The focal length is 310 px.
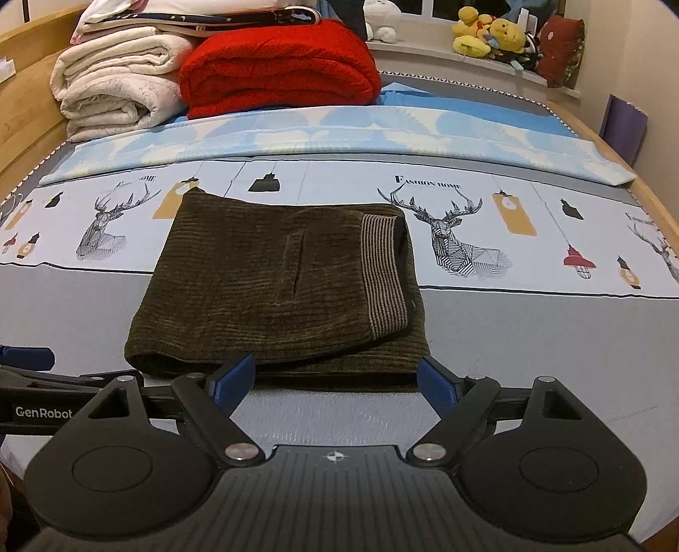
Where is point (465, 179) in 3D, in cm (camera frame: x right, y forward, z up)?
(25.8, 57.3, 20.8)

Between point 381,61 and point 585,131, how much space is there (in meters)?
0.863

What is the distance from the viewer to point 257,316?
0.302m

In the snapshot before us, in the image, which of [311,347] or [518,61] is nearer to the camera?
[311,347]

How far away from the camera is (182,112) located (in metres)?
0.844

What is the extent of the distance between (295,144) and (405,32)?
1015 millimetres

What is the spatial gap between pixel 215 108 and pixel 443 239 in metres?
0.766

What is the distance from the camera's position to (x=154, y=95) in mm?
709

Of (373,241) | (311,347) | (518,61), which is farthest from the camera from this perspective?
(518,61)

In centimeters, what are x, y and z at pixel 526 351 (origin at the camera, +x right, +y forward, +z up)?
(22.9, 32.8, -8.1)

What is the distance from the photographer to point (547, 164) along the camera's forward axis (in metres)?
0.632

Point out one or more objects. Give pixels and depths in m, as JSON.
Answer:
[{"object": "grey printed bedsheet", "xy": [530, 339], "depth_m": 0.339}]

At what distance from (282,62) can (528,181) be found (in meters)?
0.672

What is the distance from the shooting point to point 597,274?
1.347ft

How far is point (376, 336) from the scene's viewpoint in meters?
0.284

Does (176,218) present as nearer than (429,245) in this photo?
Yes

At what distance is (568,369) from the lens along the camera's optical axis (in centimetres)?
30.8

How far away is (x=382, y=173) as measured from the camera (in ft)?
1.891
